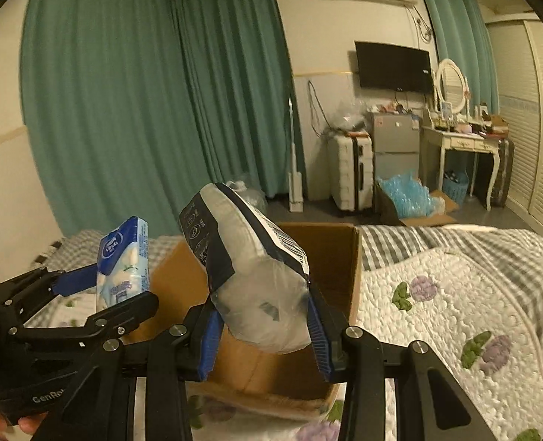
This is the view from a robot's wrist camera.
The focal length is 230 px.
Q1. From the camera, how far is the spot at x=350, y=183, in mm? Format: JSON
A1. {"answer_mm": 1620}

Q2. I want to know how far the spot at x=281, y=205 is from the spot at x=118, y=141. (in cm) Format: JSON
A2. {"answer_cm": 148.8}

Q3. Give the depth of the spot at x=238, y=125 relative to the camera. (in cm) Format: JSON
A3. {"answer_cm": 192.5}

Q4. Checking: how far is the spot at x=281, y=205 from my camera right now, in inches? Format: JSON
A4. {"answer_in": 83.8}

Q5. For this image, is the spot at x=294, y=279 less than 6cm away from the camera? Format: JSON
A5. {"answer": false}

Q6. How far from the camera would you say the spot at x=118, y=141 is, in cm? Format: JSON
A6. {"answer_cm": 98.6}

